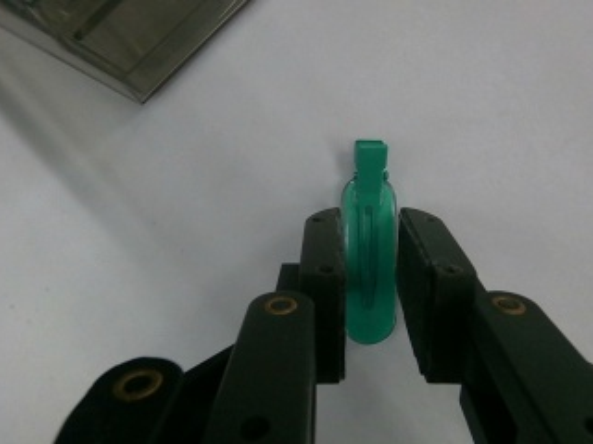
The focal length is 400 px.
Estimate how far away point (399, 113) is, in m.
0.11
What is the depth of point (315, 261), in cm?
7.6
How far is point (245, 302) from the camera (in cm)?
11.4
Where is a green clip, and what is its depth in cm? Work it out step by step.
Location: (367, 195)
Opposite edges: (368, 141), (368, 343)
Apparent size = 343 - 141 = 202 px
True size ≈ 4.8 cm
Depth = focal length · true size / apparent size = 400 · 4.8 / 202 = 9.5 cm
